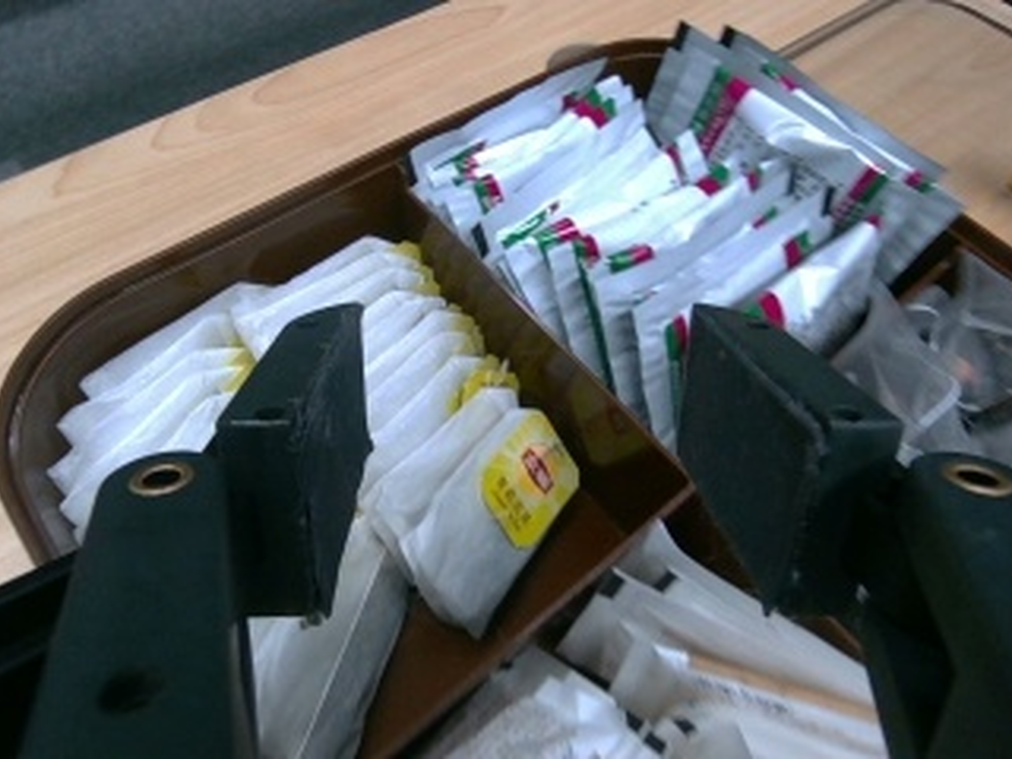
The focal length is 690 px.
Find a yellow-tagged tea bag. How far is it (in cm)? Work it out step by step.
Location: (479, 501)
Opposite edges: (429, 603), (546, 422)
Size in pixels = √((546 - 429)² + (603 - 422)²) = 216 px
Physical size ≈ 5.9 cm
Depth = focal length × physical size / size in pixels = 690 × 5.9 / 216 = 18.8 cm
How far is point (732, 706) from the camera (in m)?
0.142
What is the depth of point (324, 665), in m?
0.157
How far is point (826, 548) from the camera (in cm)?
8.0
